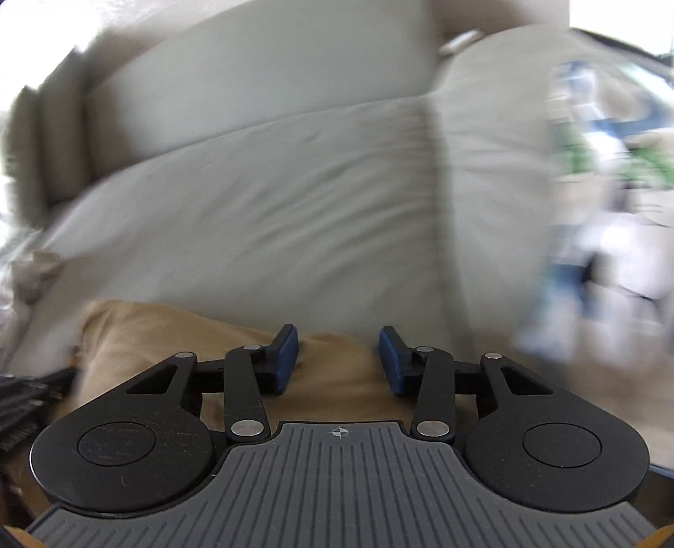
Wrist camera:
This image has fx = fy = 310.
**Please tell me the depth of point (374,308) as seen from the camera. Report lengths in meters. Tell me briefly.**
From the viewpoint of this photo, point (374,308) is 0.187 m away.

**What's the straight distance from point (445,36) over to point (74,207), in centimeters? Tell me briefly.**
In the real scene, point (445,36) and point (74,207) are separated by 83.0 cm, point to point.

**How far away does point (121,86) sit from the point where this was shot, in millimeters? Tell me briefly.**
Measured from the camera, point (121,86) is 534 mm away.

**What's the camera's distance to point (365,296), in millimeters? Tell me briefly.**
The depth of point (365,296) is 194 mm.

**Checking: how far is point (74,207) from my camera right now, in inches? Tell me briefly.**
The camera sees point (74,207) at a depth of 20.5 in.

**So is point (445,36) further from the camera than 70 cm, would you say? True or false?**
False.

